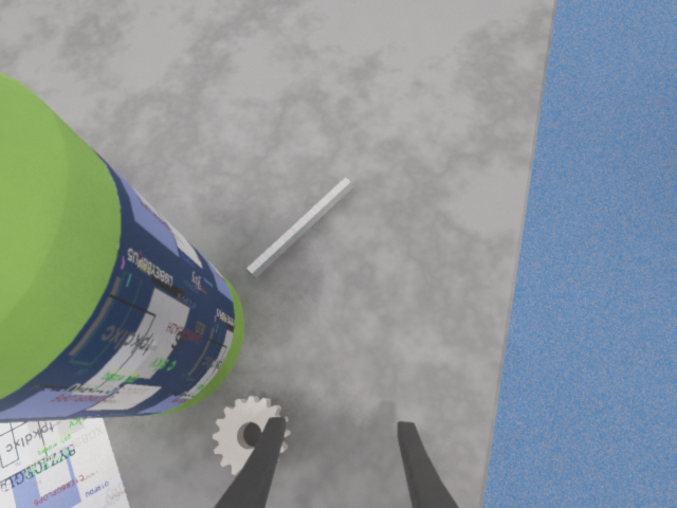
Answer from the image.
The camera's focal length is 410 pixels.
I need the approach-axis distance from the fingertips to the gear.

1.1 centimeters.

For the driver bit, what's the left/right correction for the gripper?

1.9 centimeters to the left.

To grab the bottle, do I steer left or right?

Left.

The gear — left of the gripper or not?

Yep.

